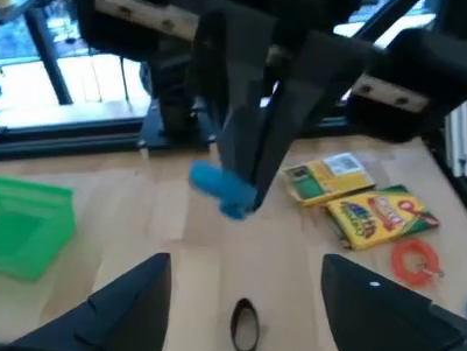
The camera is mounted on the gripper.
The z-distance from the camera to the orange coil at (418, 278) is 371 mm.
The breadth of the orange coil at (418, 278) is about 49 mm.
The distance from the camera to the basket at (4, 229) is 496 mm.
